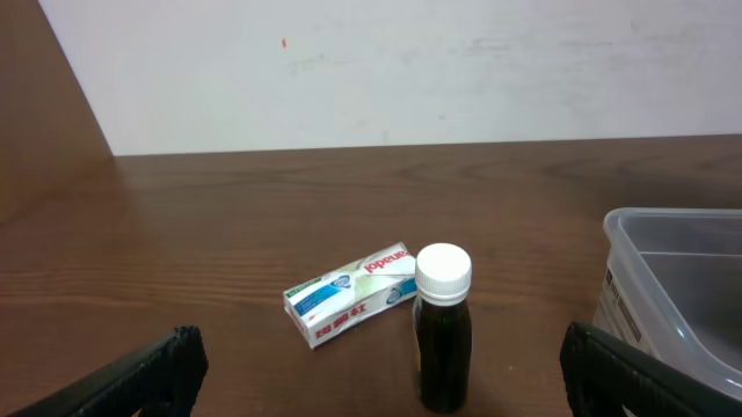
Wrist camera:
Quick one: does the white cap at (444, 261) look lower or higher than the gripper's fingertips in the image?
The white cap at (444, 261) is higher in the image.

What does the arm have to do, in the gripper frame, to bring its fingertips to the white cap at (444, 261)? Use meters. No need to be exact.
Measured from the fingertips in the tool frame, the white cap at (444, 261) lies 0.04 meters to the right, 0.04 meters down and 0.09 meters forward.

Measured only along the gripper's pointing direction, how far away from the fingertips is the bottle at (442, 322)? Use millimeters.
Estimated 82 millimeters.

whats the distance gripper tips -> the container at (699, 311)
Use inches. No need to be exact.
Around 12 inches, I'd say.

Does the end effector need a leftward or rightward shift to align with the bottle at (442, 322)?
Right, as far as I can tell.

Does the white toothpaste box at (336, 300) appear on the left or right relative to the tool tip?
The answer is left.

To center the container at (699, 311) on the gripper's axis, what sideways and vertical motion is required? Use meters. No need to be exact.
The in-plane displacement from the gripper axis to the container at (699, 311) amounts to 0.24 meters to the right and 0.12 meters down.

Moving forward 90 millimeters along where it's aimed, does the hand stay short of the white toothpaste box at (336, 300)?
yes

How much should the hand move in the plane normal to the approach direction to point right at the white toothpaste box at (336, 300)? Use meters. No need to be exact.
Go 0.03 meters to the left and 0.12 meters down.

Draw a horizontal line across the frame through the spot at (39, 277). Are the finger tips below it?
Yes.

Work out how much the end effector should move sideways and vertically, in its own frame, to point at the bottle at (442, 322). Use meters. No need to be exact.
To center the bottle at (442, 322) on the tool axis, the gripper moves 0.04 meters to the right and 0.07 meters down.

